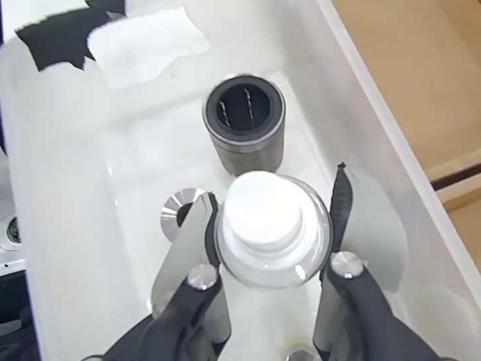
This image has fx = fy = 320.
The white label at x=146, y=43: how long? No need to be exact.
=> 7 centimeters
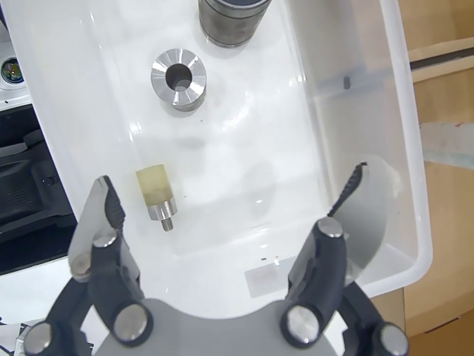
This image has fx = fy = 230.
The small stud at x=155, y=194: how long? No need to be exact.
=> 6 centimeters
